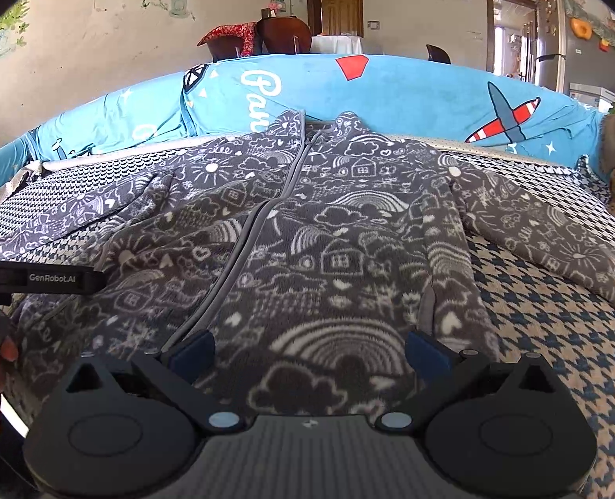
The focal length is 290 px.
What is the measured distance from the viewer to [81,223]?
12.26 inches

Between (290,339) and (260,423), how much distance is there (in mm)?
97

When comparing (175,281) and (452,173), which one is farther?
(452,173)

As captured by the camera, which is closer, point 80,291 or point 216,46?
point 80,291

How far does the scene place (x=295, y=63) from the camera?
476 millimetres

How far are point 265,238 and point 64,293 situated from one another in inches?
6.44

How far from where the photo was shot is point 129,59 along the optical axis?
47.48 inches

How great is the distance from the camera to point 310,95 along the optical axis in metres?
0.489

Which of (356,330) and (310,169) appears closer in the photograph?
(356,330)

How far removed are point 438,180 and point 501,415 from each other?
9.84 inches

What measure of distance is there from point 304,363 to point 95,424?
0.108 metres

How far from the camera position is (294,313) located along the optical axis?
0.166m

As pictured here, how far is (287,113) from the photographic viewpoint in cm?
45.7

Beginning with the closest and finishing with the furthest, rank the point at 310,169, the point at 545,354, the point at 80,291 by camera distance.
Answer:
1. the point at 545,354
2. the point at 80,291
3. the point at 310,169

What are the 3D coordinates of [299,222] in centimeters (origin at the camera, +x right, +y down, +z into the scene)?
(-0.7, -2.3, 24.3)

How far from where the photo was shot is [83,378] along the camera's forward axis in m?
0.061

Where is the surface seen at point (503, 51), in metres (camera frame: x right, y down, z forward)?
(2.982, -3.115, 2.960)

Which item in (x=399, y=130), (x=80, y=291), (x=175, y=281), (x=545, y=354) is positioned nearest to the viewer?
(x=545, y=354)

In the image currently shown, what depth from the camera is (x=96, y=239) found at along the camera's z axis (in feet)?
0.875

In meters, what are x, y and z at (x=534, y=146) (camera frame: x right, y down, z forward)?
(0.446, -0.212, 0.425)

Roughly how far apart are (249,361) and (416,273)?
11.2cm

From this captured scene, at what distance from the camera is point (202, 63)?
1675 millimetres

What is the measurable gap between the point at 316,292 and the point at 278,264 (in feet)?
0.137
